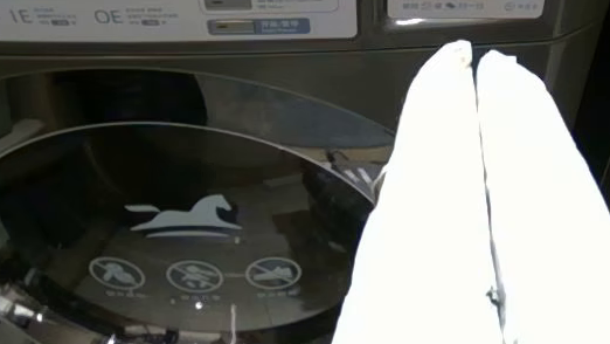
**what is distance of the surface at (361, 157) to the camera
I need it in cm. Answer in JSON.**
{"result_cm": 61.1}

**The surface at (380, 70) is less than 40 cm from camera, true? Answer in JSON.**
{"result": false}

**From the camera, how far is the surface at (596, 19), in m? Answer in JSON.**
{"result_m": 0.507}

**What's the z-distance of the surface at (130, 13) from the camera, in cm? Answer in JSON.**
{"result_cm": 49.0}

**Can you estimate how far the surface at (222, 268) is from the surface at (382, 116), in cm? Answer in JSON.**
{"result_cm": 27.5}

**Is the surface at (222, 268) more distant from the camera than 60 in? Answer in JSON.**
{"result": false}

